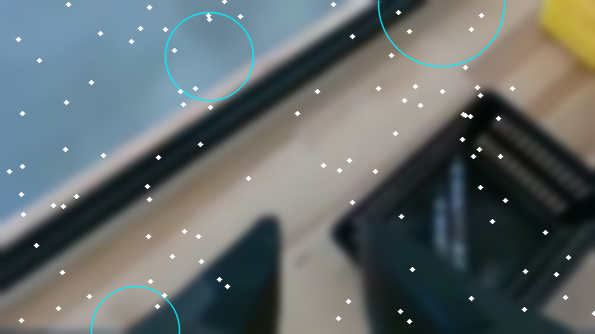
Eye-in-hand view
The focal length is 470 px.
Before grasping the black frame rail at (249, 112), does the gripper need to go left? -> Yep.
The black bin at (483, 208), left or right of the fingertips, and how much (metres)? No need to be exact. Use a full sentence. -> To be in line with the black bin at (483, 208), the fingertips should slide 0.13m right.
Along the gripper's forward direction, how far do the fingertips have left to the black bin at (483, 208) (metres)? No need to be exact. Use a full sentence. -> Ignoring sideways offset, the black bin at (483, 208) is ahead of the fingertips along the tool axis by 0.21m.
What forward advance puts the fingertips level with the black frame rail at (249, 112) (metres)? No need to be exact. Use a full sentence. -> Moving straight along its axis, the tool tip reaches the level of the black frame rail at (249, 112) after 0.26m.
